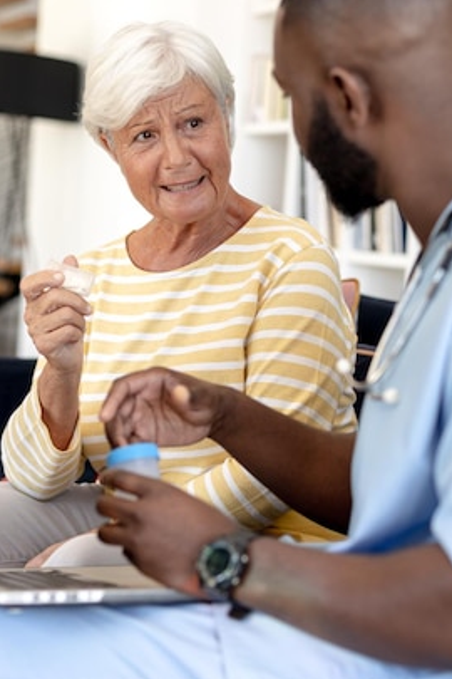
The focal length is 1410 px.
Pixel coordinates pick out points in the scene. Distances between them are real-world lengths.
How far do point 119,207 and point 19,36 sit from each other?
8693mm

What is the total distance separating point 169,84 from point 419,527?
106 centimetres

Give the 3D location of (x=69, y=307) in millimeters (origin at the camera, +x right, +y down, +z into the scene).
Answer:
(-205, -42, 1842)

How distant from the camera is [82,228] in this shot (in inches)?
241

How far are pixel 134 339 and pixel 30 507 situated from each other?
31cm

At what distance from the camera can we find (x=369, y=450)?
122 cm

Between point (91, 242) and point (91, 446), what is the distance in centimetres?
399

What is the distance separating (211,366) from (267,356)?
11 centimetres

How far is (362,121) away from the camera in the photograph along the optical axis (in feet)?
3.98

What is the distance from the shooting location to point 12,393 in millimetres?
3303

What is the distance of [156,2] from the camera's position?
17.8 feet

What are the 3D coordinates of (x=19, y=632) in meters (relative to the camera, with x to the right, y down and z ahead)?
(-0.18, 0.26, 1.24)

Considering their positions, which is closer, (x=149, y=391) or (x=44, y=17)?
(x=149, y=391)

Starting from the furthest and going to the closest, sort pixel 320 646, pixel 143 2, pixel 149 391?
pixel 143 2
pixel 149 391
pixel 320 646

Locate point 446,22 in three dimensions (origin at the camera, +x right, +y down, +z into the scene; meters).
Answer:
(0.19, -0.27, 1.19)

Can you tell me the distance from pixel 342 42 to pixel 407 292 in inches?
9.4

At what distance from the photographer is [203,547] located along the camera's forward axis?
1194mm

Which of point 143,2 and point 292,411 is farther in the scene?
point 143,2

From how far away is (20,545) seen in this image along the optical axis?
2118 mm

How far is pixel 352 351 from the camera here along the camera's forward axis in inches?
78.1

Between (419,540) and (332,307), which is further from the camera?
(332,307)

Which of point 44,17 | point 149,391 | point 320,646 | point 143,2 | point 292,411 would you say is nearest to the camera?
point 320,646

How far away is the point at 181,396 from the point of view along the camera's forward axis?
4.85ft
